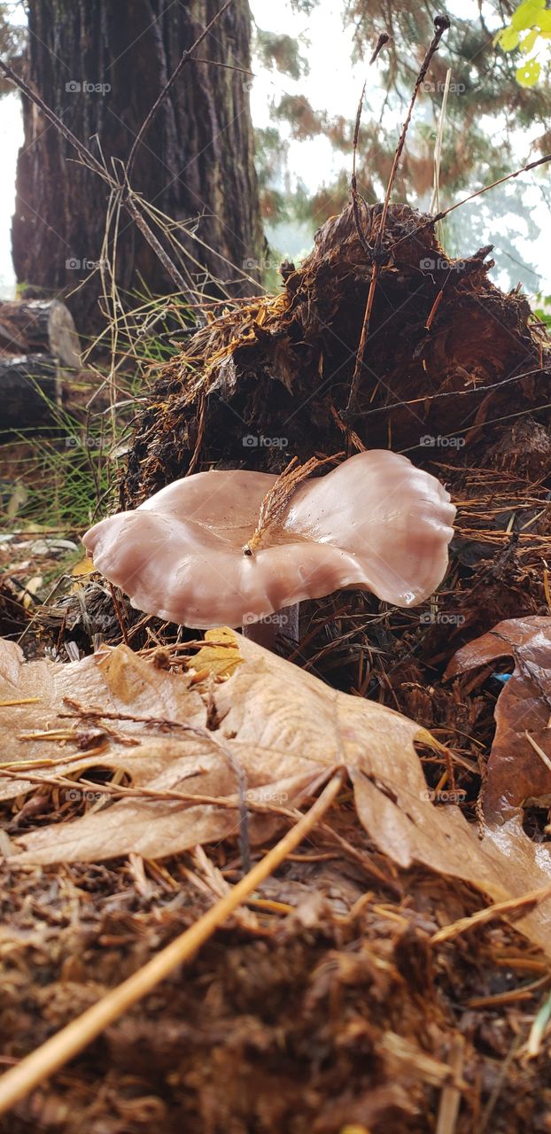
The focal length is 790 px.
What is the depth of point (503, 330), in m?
0.323
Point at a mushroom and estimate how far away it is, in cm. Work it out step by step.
Location: (278, 545)
Opposite edges: (94, 565), (452, 521)
Size in pixels = √((452 − 94)² + (565 − 521)²) = 361 px
True size ≈ 11.5 cm
Depth = focal length × true size / size in pixels = 790 × 11.5 / 361 = 25.2 cm
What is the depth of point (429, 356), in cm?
32.9
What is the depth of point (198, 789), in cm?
17.0
